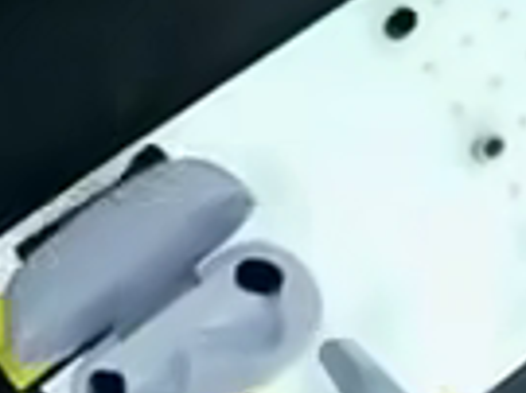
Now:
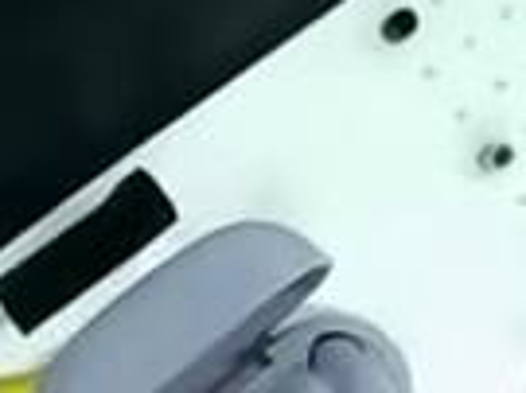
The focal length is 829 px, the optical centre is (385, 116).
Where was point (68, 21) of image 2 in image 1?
[95, 12]
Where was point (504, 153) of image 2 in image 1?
[496, 145]
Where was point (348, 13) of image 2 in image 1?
[353, 11]
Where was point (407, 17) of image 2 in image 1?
[407, 16]
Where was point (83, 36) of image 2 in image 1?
[108, 27]
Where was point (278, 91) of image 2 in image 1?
[284, 80]
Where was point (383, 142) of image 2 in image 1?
[381, 130]
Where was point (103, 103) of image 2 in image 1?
[124, 87]
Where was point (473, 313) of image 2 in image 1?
[460, 297]
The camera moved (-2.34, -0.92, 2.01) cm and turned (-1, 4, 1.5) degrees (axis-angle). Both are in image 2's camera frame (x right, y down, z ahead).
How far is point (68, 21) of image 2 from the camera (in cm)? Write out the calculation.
Match in image 1: (95, 12)
Lens distortion: too large to triangulate
Depth: about 28.8 cm
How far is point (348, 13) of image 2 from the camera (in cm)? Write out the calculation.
Match in image 1: (353, 11)
Lens distortion: small
Corrected for the turn = (353, 11) rotated by (1, -4, -1.5) degrees = (292, -3)
Parallax in x = 292 - 348 = -56 px
Pixels from centre = 292 - 385 = -93 px
Depth = (focal length * move right - pixels from centre * move ahead) / parallax = (829 * (-2.34) - (-93) * 2.01) / (-56) = (-1939.86 - (-186.93)) / (-56) = -1752.93 / (-56) = 31.3 cm
